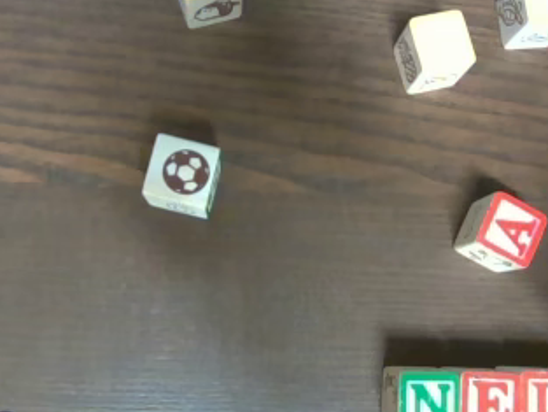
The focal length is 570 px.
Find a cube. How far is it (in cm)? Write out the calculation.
Position in the image: (501, 232)
Endpoints: (467, 215), (536, 250)
Apparent size = √((536 - 467)² + (250 - 215)²) = 77 px
Real size ≈ 3.8 cm
Depth = focal length · real size / apparent size = 570 · 3.8 / 77 = 28.1 cm
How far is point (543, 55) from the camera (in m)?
0.328
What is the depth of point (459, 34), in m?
0.289
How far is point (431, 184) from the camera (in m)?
0.309
